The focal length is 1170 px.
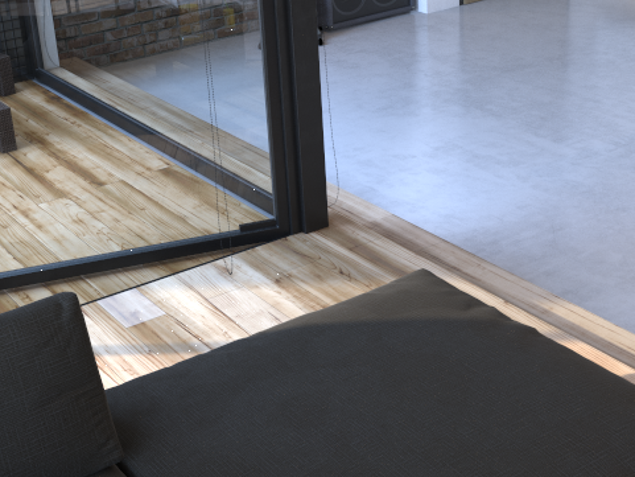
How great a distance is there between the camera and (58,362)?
7.32ft

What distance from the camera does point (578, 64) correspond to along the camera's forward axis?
6.36 meters

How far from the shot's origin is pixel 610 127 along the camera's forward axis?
215 inches

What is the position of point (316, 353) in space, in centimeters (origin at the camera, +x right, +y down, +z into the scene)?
(0, 26, 264)

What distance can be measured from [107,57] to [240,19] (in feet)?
1.48

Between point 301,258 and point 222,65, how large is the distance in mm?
695

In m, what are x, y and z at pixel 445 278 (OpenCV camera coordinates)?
(0.41, 0.13, 3.75)

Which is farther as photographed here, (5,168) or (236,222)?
(236,222)

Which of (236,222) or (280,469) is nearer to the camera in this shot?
(280,469)

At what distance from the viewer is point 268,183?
4039 millimetres

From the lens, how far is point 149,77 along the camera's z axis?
3759 millimetres

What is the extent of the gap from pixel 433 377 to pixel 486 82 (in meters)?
3.87

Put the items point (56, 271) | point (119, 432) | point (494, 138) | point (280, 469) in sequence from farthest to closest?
1. point (494, 138)
2. point (56, 271)
3. point (119, 432)
4. point (280, 469)

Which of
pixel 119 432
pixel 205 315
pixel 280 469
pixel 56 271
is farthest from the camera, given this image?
pixel 56 271

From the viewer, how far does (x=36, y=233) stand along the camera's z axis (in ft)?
12.6

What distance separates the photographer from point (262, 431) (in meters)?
2.38

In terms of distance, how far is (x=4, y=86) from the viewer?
3.63 metres

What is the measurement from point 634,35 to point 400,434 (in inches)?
198

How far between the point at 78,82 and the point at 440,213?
5.41 feet

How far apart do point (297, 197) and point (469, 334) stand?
1494mm

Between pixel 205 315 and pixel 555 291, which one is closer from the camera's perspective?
pixel 205 315

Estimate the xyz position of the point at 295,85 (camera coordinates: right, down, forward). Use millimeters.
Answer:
(-75, -509, 3876)

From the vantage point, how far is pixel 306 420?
240 centimetres
